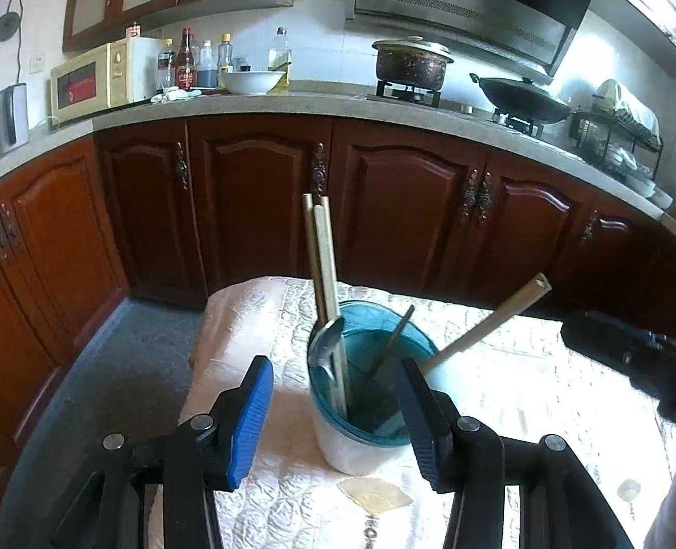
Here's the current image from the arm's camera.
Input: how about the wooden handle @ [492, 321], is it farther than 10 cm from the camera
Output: Yes
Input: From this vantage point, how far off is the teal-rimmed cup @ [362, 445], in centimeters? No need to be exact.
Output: 19 cm
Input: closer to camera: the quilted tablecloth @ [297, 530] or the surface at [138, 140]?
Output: The quilted tablecloth @ [297, 530]
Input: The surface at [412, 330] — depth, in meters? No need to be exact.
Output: 0.27 m
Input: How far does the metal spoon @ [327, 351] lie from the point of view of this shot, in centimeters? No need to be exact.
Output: 21 cm
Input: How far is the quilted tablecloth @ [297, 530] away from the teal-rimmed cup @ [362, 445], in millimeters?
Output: 121 mm
